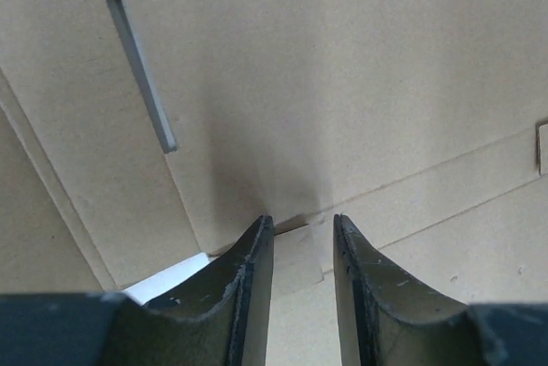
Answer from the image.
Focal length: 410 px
(1) Do I correct left or right to get aligned with the plain brown corrugated-cardboard paper box at pixel [367, 72]? Use a full sentence.
Solution: Relative to the end effector, the plain brown corrugated-cardboard paper box at pixel [367, 72] falls on the right.
(2) How far must you still advance to be level with the plain brown corrugated-cardboard paper box at pixel [367, 72] in mm? No need to be exact. Use a full sentence.
Solution: The forward distance from the fingertips along the tool axis to the plain brown corrugated-cardboard paper box at pixel [367, 72] is 39 millimeters.
